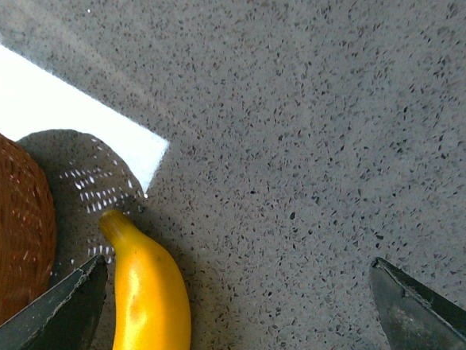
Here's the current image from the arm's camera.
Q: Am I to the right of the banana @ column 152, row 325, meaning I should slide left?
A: Yes.
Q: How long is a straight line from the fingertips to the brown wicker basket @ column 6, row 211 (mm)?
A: 131 millimeters.
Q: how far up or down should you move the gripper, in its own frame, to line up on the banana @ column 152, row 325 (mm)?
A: 62 millimeters down.
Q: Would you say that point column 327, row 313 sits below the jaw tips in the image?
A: Yes.
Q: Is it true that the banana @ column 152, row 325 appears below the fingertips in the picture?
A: Yes.
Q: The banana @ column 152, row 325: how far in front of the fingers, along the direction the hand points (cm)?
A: 2.5 centimeters.
